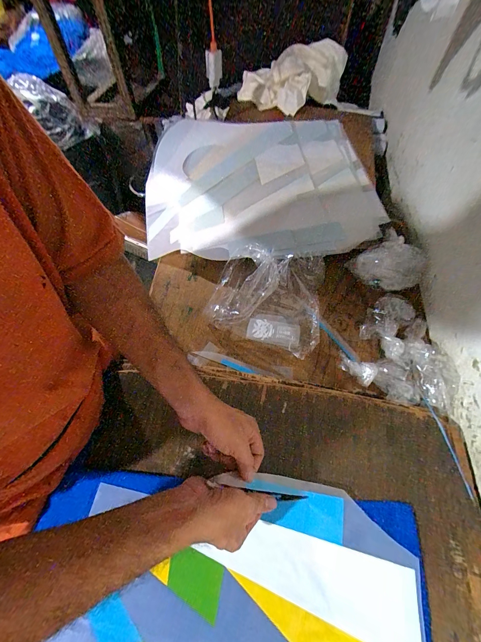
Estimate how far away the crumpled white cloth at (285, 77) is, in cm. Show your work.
Edges: (237, 95), (345, 67)
Actual span ≈ 35.7 cm
Span in the image = sqrt((345 - 237)^2 + (95 - 67)^2) = 112 px
Focal length ≈ 280 px
Distance = focal length * actual span / span in the image = 280 * 35.7 / 112 = 89.2 cm
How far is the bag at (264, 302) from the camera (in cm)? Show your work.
Edges: (208, 302), (319, 339)
Actual span ≈ 23.3 cm
Span in the image = sqrt((319 - 208)^2 + (339 - 302)^2) = 117 px
Distance = focal length * actual span / span in the image = 280 * 23.3 / 117 = 55.8 cm
